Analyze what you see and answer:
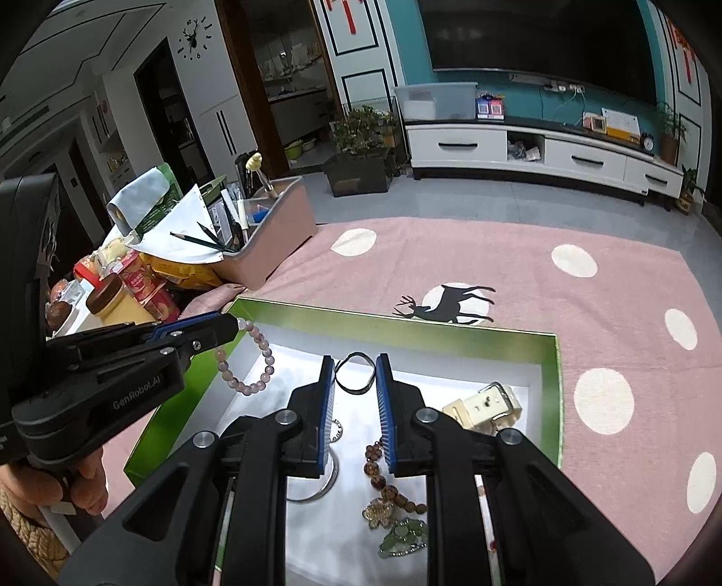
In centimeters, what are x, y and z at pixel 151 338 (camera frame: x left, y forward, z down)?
(11.9, 12.7, 2.6)

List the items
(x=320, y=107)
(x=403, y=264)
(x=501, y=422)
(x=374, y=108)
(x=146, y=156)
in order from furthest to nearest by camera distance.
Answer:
(x=320, y=107), (x=146, y=156), (x=374, y=108), (x=403, y=264), (x=501, y=422)

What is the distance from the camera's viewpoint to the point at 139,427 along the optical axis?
0.23m

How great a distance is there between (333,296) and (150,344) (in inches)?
9.65

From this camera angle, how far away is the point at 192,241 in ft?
1.06

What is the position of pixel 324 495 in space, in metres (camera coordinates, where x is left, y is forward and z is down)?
(0.025, 0.169, 0.154)

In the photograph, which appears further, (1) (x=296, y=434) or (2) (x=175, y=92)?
(2) (x=175, y=92)

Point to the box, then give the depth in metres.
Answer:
(551,391), 0.135 metres

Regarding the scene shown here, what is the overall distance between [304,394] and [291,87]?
4330mm

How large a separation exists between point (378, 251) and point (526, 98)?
1.80 meters

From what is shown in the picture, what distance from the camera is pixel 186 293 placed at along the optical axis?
1.395 feet

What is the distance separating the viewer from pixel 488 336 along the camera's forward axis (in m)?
0.17

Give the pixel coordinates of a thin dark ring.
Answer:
(357, 372)

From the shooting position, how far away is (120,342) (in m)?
0.12

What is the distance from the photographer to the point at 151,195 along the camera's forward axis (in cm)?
42.4

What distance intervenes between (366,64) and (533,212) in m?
1.44

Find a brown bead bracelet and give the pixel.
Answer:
(380,481)

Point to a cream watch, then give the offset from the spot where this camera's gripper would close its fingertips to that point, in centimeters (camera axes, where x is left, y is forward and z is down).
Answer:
(485, 406), offset (-7.6, 1.4, 3.1)

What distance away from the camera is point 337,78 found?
61.01 inches

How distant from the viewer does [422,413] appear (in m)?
0.08

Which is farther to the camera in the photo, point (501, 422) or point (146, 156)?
point (146, 156)
